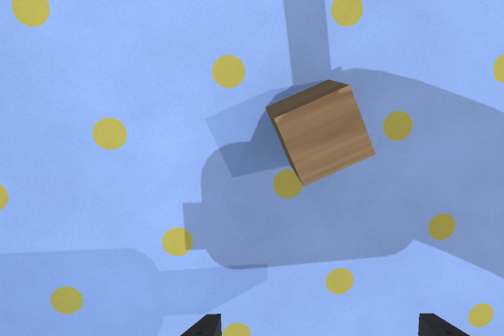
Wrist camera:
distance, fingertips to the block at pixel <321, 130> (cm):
6
